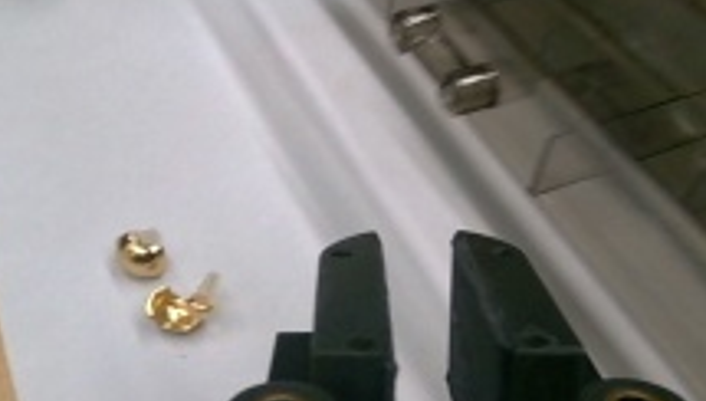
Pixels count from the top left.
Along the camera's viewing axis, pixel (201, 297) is 17.0 cm out.
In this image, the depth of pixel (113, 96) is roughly 22.4 cm.
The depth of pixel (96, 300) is 17.1 cm.
